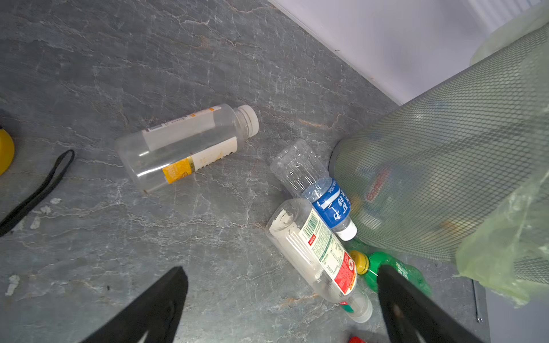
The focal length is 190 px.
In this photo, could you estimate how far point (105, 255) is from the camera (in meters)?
0.20

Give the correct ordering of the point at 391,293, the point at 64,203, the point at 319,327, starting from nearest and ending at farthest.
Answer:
the point at 391,293
the point at 64,203
the point at 319,327

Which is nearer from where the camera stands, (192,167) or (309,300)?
(192,167)

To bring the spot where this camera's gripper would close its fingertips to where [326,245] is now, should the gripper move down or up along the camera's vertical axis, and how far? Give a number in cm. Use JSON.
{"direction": "down", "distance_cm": 3.8}

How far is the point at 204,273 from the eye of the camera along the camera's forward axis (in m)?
0.23

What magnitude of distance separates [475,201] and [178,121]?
11.52 inches

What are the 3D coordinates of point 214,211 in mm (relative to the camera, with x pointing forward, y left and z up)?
(251, 81, -52)

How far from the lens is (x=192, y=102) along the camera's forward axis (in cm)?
26.5

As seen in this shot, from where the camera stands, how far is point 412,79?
490mm

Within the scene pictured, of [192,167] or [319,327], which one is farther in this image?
[319,327]

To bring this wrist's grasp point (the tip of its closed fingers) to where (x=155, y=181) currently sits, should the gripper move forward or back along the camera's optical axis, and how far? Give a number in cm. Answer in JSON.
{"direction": "forward", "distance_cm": 9.2}

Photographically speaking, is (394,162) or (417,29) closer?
(394,162)

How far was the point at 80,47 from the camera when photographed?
0.22 m

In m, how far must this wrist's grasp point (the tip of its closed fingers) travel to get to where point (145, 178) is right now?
0.15

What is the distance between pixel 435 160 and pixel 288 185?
167 millimetres

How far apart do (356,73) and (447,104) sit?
11.44 inches

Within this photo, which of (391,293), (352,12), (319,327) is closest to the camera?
(391,293)

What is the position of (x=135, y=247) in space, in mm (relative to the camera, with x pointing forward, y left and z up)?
(207, 152, -79)

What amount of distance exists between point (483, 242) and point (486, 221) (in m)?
0.02

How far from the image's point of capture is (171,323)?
8.5 cm

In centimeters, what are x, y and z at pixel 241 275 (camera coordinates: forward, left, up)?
(25.1, 4.7, -13.0)

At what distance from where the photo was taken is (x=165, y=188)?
230 millimetres

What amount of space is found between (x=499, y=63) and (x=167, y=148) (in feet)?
1.05

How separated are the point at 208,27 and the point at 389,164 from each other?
0.32 m

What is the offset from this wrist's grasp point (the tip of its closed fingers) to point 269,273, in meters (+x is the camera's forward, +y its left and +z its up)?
(0.174, 0.010, -0.086)

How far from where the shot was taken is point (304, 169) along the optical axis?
25.9 centimetres

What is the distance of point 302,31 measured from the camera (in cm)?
39.5
